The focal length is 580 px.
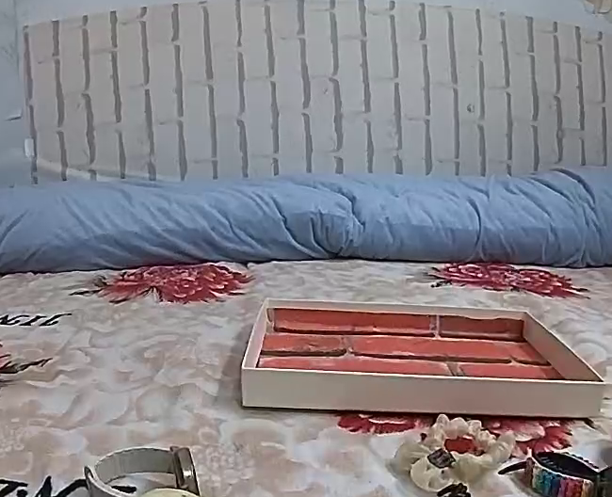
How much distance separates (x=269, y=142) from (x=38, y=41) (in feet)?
2.279

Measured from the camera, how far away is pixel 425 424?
457mm

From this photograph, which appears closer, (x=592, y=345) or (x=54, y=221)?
(x=592, y=345)

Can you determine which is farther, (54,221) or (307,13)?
(307,13)

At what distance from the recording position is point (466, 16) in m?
1.495

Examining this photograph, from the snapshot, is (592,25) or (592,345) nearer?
(592,345)

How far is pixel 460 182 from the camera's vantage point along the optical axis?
4.216ft

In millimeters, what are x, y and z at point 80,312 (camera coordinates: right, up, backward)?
(-322, -84, -788)

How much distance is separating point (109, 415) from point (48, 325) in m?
0.318

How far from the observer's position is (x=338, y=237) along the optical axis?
1113 millimetres

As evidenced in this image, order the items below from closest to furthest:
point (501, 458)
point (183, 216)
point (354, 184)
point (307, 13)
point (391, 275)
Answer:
point (501, 458) → point (391, 275) → point (183, 216) → point (354, 184) → point (307, 13)

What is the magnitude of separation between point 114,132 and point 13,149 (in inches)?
11.22

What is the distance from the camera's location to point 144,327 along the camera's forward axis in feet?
2.318

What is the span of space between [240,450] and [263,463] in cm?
2.7

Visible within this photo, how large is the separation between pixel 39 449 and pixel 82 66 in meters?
1.288

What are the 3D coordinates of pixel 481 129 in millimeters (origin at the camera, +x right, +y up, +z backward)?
(485, 344, -1549)

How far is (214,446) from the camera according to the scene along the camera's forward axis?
1.353ft

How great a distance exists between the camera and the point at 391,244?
44.02 inches

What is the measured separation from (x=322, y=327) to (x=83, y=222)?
60.9 centimetres

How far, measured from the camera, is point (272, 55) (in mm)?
1475

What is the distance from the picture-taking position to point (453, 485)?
13.25 inches

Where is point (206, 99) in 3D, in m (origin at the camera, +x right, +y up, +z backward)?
(-0.247, 0.398, -1.481)

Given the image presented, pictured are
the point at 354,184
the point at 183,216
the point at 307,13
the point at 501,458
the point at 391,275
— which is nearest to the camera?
the point at 501,458
